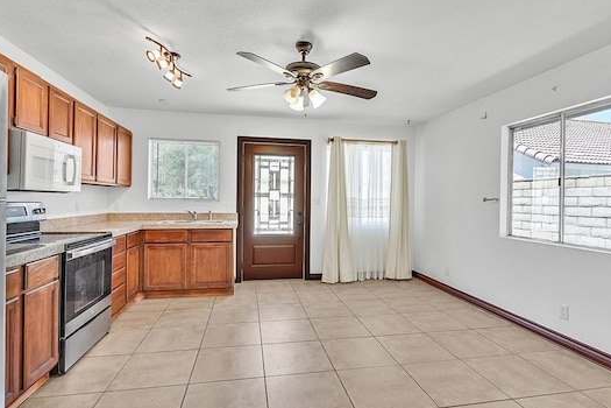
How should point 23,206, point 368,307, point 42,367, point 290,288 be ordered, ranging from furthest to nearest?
point 290,288 > point 368,307 > point 23,206 > point 42,367

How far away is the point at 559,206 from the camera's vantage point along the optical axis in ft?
10.5

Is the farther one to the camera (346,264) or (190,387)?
(346,264)

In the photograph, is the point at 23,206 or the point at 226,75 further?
the point at 226,75

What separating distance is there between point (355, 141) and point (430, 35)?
2773 mm

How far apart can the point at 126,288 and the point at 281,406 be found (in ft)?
8.40

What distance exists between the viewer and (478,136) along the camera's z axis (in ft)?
13.7

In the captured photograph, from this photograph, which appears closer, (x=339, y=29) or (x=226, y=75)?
(x=339, y=29)

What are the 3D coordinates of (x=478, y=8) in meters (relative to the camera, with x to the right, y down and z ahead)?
(1.10, -1.24, 2.17)

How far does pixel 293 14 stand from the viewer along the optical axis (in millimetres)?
2263

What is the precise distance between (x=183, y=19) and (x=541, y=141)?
344 centimetres

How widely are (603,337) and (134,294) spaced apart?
460cm

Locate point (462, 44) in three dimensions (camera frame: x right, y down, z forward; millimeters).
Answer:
(1235, -1248, 2699)

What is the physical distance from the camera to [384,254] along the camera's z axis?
5.49 meters

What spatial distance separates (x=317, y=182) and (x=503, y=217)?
8.50ft

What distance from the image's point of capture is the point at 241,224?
17.1ft

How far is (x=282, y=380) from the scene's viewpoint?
243 cm

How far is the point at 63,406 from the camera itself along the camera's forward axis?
213 cm

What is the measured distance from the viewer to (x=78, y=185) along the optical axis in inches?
126

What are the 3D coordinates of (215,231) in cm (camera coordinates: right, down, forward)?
(-114, 35, 447)

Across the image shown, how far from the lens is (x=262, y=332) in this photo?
3276 mm

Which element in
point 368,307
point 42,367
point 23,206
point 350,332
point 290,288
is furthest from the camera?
point 290,288

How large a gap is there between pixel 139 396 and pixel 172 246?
232 centimetres
